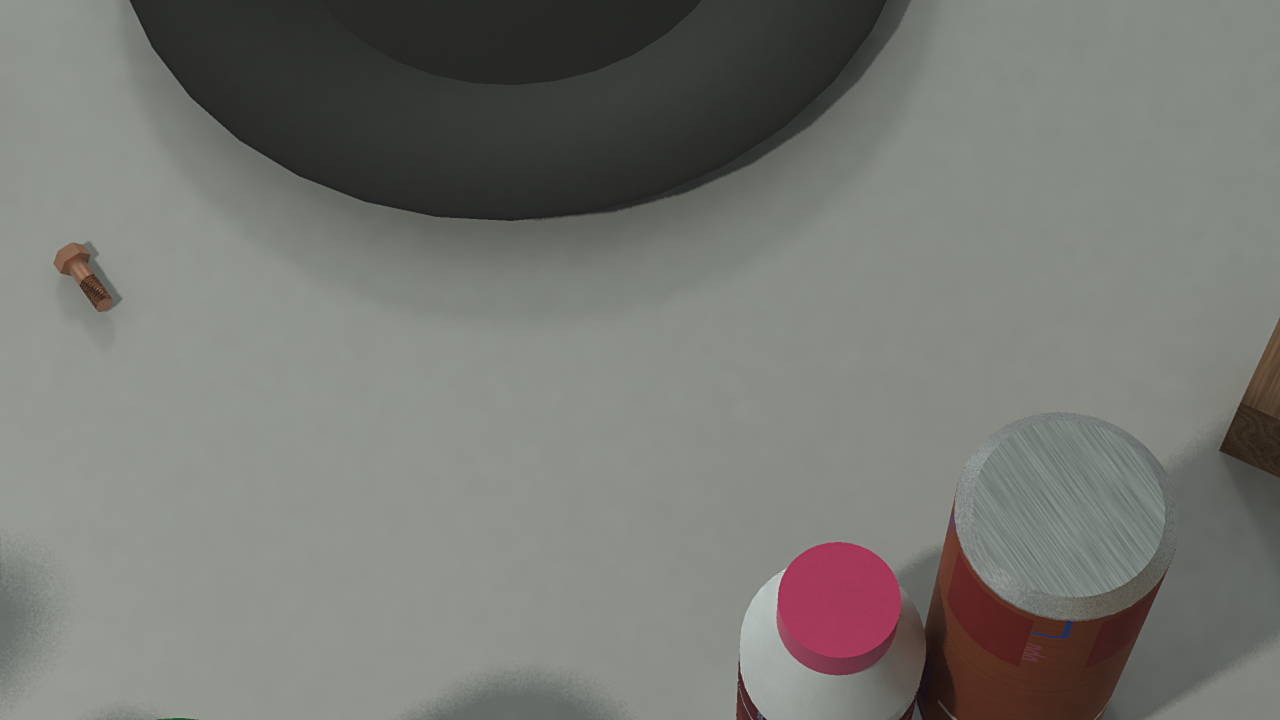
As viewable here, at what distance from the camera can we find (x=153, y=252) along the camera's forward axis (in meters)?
0.810

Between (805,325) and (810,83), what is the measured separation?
7.7 cm

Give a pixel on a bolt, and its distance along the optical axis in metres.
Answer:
(82, 274), 0.798 metres

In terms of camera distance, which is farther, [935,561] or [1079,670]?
[935,561]

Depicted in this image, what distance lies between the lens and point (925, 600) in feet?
2.482

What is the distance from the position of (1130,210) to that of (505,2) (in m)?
0.207

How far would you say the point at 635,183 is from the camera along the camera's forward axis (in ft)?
2.625

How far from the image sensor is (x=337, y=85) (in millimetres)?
823

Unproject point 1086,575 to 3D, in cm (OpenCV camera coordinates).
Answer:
(10.4, 5.0, 61.6)

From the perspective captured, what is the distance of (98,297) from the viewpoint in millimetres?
795

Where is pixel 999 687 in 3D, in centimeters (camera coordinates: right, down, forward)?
(9.0, 8.2, 66.8)

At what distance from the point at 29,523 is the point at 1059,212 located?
1.056 ft

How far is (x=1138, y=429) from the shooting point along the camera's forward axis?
30.65 inches

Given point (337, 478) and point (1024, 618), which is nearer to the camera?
point (1024, 618)

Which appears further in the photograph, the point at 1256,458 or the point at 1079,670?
the point at 1256,458

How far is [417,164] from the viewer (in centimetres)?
80.7

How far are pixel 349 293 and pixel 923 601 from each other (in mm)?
196

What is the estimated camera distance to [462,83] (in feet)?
2.720
